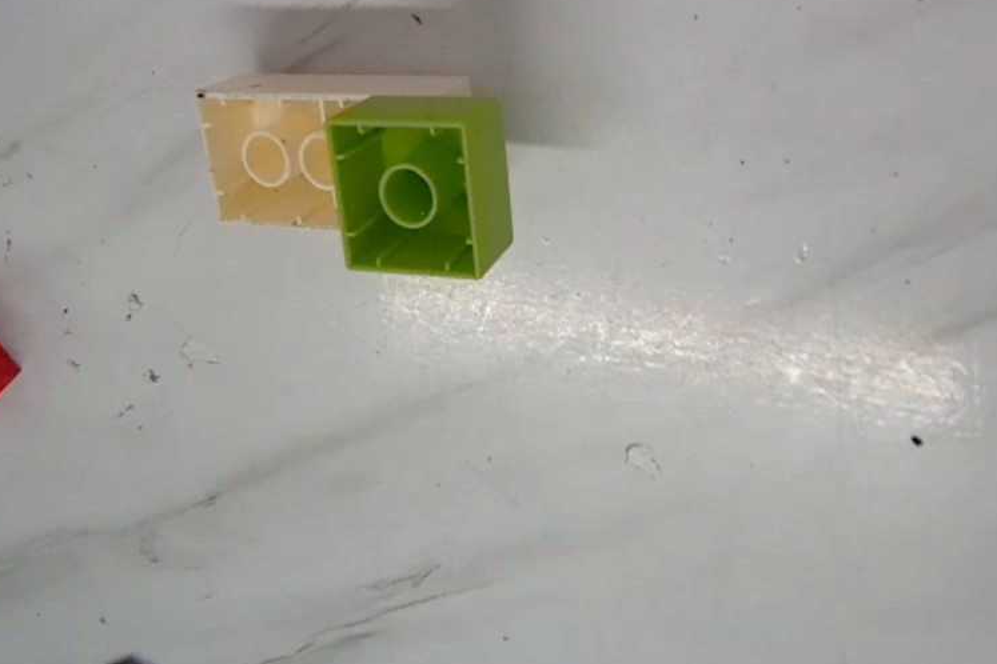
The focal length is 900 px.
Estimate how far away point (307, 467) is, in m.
0.272
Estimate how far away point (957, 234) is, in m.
0.195
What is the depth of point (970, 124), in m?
0.187
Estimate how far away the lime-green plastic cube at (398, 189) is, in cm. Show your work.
Real size ~ 3.6 cm
Edges: (335, 195), (508, 181)
Apparent size = sqrt((508 - 335)**2 + (195 - 181)**2) = 174 px
Depth = focal length * real size / apparent size = 900 * 3.6 / 174 = 18.6 cm
